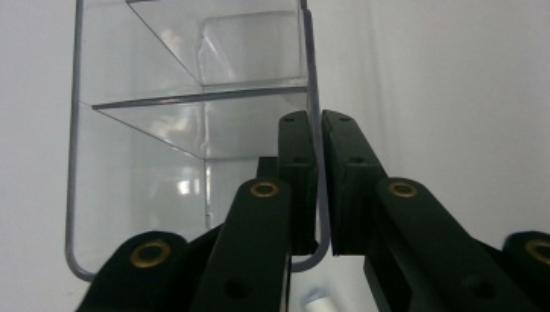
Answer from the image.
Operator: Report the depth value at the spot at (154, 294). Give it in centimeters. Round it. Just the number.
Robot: 5
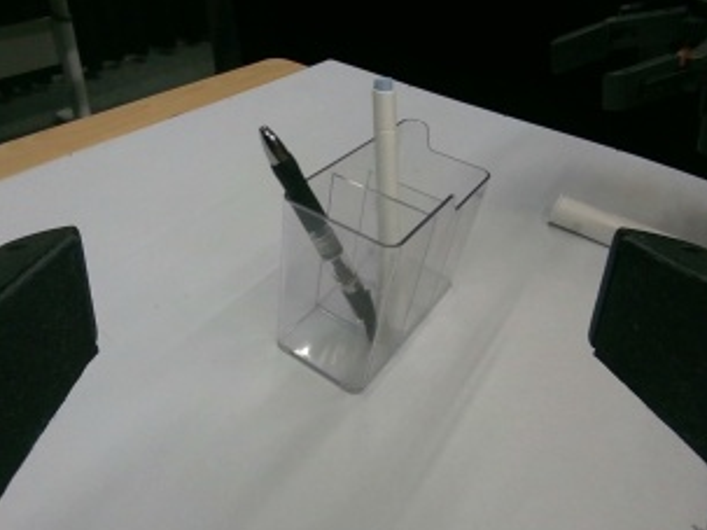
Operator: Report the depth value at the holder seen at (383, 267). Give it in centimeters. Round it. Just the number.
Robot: 23
